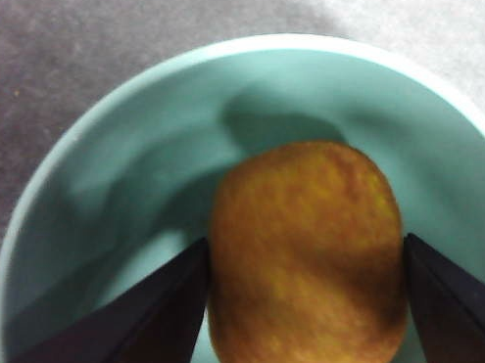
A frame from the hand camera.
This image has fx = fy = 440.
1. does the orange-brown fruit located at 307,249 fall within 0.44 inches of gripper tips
No.
